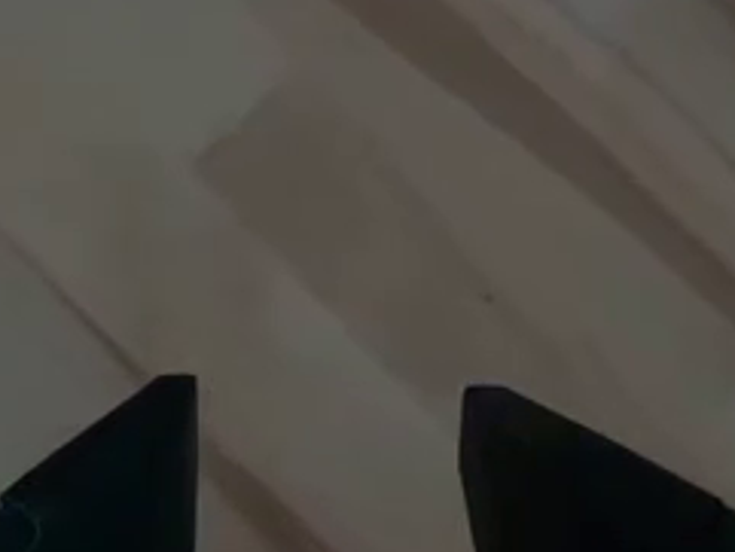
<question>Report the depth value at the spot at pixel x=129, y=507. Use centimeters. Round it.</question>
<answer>7 centimeters</answer>
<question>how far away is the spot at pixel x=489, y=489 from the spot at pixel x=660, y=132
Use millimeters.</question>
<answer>225 millimeters</answer>
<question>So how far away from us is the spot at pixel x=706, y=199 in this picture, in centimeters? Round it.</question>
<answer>30 centimeters</answer>
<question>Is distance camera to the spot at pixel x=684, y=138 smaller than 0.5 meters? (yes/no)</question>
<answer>yes</answer>
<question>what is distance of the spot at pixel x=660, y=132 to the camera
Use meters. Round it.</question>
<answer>0.30 meters</answer>
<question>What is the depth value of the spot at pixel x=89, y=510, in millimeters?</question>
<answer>72 millimeters</answer>
